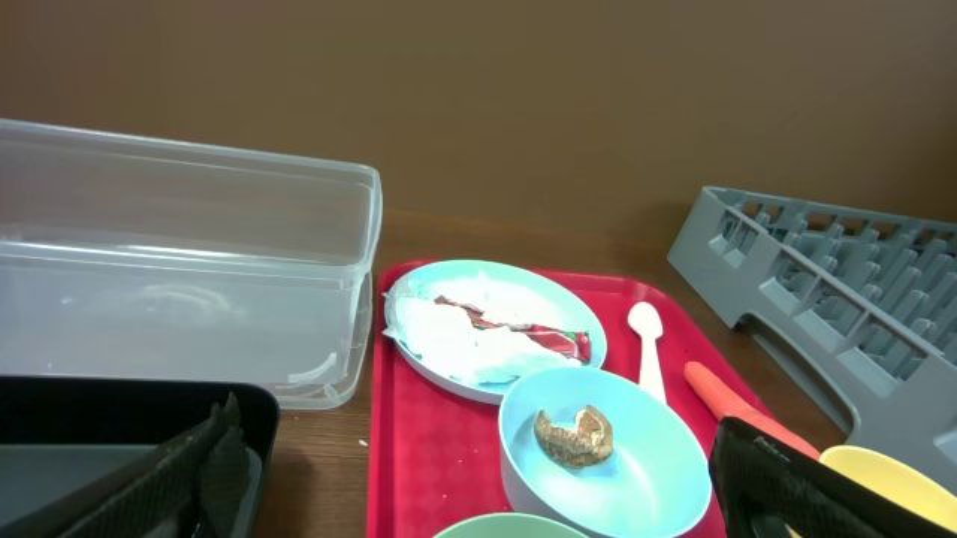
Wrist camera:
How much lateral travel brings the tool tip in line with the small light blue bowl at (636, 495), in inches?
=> With respect to the gripper tips, the lateral displacement of the small light blue bowl at (636, 495) is 3.8 in to the right.
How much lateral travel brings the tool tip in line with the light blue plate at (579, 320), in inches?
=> With respect to the gripper tips, the lateral displacement of the light blue plate at (579, 320) is 3.5 in to the right.
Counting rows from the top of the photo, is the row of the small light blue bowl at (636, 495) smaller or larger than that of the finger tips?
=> The row number is larger for the small light blue bowl at (636, 495).
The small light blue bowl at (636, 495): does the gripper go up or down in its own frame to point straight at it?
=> To aim directly at the small light blue bowl at (636, 495), the end effector must shift, in its own frame, down.
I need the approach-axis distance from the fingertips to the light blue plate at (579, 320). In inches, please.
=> For the fingertips to be even with the light blue plate at (579, 320), the arm must advance 11.9 in.
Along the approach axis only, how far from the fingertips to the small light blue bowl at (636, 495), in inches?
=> Along the tool axis, the small light blue bowl at (636, 495) sits beyond the tool tip by 5.3 in.
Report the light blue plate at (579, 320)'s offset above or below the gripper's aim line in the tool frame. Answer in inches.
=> For the arm to point straight at the light blue plate at (579, 320), its up/down shift in the gripper's frame is 6.3 in down.
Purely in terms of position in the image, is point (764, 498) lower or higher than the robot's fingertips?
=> In the image, point (764, 498) appears lower than the robot's fingertips.
